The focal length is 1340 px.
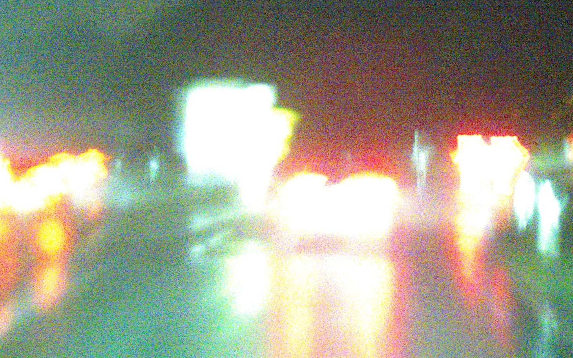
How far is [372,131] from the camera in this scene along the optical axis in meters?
42.0

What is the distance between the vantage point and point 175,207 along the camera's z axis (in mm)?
42099

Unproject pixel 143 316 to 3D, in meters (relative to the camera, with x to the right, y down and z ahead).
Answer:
(-1.32, 1.26, 12.38)

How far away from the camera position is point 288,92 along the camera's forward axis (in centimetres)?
4205

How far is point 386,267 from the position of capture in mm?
21014

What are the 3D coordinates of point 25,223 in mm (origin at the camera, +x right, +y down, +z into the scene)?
(-6052, 1029, 31188)

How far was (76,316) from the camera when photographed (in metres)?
12.4

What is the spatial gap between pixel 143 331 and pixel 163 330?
0.22m

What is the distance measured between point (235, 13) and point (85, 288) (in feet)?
91.7

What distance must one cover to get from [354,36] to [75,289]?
2806 cm

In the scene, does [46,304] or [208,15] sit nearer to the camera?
[46,304]

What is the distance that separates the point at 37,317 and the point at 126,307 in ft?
3.20

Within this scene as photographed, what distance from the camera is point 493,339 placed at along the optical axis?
1113 centimetres

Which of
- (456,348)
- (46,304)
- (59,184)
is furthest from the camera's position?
(59,184)

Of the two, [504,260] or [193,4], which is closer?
[504,260]

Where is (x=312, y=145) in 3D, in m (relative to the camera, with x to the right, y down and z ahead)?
(0.80, -1.05, 42.13)

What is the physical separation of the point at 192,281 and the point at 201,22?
8038 mm

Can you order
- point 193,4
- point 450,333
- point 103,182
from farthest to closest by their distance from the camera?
1. point 103,182
2. point 193,4
3. point 450,333

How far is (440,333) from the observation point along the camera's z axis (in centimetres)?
1156

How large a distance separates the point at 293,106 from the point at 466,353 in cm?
3210

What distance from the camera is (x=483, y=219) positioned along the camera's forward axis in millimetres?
47706

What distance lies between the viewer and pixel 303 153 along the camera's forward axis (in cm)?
4218

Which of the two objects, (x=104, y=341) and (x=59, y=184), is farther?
(x=59, y=184)
